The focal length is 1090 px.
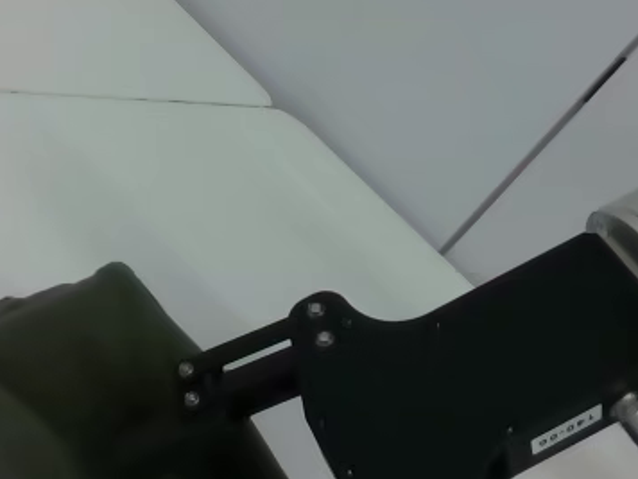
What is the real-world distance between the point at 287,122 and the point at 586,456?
0.34m

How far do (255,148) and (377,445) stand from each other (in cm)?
53.3

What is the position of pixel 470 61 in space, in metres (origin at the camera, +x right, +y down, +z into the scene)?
(0.116, -0.138, 0.856)

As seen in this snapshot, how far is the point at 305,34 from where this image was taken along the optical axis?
0.91 meters

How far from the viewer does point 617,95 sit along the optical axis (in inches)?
32.08

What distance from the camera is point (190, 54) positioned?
2.823ft

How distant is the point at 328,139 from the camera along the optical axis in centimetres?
90.7

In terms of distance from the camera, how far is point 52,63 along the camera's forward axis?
2.193 ft

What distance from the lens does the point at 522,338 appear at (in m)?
0.29

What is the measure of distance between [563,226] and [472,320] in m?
0.57

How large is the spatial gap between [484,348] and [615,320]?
3.5 cm

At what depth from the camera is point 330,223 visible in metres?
0.77

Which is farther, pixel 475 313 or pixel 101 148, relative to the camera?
pixel 101 148

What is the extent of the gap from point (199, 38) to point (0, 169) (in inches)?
16.56

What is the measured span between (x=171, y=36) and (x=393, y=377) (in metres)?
0.63

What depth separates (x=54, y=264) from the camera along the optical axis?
483 mm

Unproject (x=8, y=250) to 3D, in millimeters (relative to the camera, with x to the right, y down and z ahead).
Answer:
(-136, 5, 469)

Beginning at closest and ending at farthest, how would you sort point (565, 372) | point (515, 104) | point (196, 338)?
1. point (565, 372)
2. point (196, 338)
3. point (515, 104)

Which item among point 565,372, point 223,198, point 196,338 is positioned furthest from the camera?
point 223,198

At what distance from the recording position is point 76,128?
0.61 m

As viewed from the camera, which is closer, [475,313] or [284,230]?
[475,313]

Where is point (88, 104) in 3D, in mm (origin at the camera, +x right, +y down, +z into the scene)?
(-140, -82, 654)

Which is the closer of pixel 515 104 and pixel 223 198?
pixel 223 198
